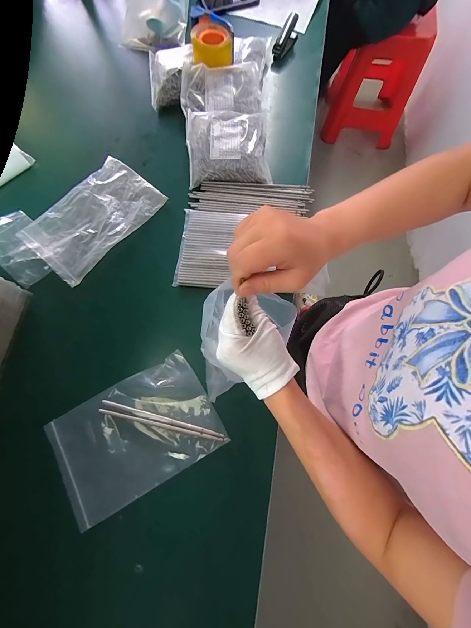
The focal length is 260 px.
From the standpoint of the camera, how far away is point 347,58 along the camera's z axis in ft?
3.90

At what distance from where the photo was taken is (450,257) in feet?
3.60

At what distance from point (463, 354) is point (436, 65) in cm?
152.6

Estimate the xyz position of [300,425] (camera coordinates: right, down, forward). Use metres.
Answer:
(0.068, 0.117, 0.273)

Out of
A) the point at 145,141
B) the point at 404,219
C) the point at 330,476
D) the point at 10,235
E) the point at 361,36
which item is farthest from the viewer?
the point at 361,36

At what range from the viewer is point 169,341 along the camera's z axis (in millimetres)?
535

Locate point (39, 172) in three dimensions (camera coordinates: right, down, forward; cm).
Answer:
(-48.3, -34.9, 63.7)

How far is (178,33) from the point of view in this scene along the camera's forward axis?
703 mm

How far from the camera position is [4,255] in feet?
1.83

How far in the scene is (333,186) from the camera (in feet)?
5.17

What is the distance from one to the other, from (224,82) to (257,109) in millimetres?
95

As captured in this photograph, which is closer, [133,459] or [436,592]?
[436,592]

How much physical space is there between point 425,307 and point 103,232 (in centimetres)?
60.9

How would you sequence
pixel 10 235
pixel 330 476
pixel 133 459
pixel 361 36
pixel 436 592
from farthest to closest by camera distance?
pixel 361 36 → pixel 10 235 → pixel 133 459 → pixel 330 476 → pixel 436 592

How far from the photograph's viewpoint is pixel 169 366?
509mm

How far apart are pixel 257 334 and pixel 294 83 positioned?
74.6cm

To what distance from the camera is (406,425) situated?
18.6 cm

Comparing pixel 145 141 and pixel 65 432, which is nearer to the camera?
pixel 65 432

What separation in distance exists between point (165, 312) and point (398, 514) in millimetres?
478

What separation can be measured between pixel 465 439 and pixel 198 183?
0.62 m

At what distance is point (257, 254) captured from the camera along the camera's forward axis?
0.700ft

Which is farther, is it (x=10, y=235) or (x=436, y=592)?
(x=10, y=235)

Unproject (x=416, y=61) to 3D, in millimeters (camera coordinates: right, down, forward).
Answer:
(766, -1068, 1097)
